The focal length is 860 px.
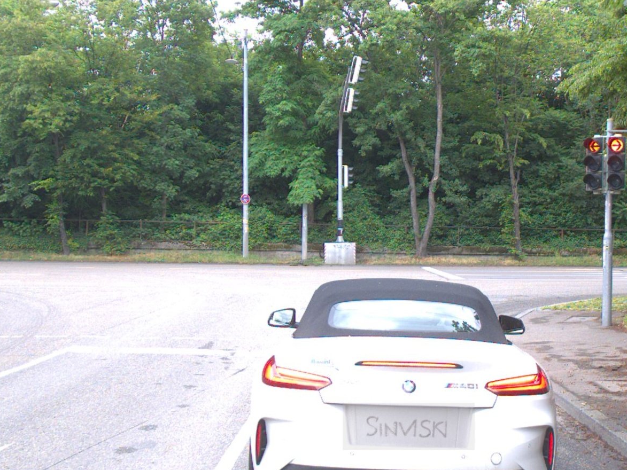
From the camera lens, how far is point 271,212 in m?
41.6

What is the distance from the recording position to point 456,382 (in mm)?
4560

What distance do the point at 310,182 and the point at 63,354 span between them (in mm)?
28614

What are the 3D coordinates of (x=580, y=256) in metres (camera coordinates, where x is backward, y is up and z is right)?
(-39.72, -0.97, 12.54)

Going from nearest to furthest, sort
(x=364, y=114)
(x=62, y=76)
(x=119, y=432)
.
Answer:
(x=119, y=432) < (x=62, y=76) < (x=364, y=114)

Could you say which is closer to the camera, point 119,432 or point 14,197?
point 119,432

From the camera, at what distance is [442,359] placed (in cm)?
459

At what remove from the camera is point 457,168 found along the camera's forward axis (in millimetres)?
40817

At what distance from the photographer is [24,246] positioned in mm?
41191

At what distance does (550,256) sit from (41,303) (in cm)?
2655

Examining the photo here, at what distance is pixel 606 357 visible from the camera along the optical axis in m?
11.3

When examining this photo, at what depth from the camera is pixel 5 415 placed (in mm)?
7883

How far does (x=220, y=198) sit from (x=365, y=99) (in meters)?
9.42

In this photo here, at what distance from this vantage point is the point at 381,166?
3982cm

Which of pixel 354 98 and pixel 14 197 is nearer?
pixel 354 98

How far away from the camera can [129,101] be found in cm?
3955

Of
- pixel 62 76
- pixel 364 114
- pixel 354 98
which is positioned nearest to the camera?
pixel 354 98

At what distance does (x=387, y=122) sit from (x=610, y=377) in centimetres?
3134

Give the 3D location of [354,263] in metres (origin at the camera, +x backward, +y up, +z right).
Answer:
(-39.15, -1.21, 1.84)

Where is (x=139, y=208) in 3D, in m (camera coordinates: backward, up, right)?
(-43.71, 1.23, -8.56)

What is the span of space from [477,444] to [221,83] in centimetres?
3968

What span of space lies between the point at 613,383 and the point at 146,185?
111ft

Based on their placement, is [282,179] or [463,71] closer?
[463,71]
